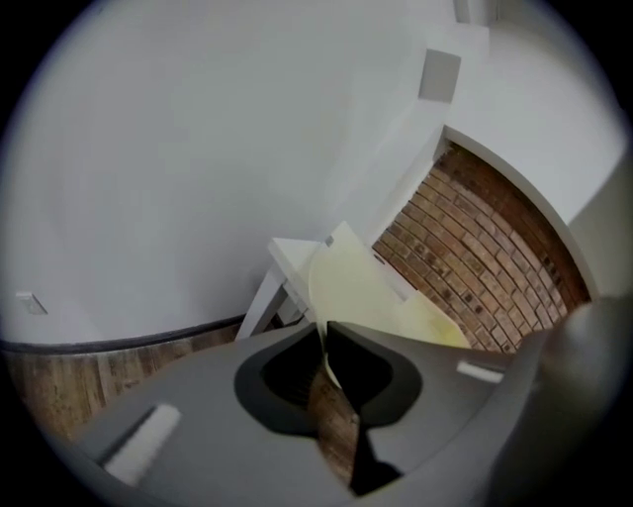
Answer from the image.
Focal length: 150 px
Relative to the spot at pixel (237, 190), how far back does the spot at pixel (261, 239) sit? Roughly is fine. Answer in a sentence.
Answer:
The spot at pixel (261, 239) is farther by 166 mm.
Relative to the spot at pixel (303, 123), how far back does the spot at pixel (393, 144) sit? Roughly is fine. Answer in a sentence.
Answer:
The spot at pixel (393, 144) is farther by 192 mm.
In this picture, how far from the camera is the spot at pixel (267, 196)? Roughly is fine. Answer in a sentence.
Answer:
The spot at pixel (267, 196) sits about 394 mm away.
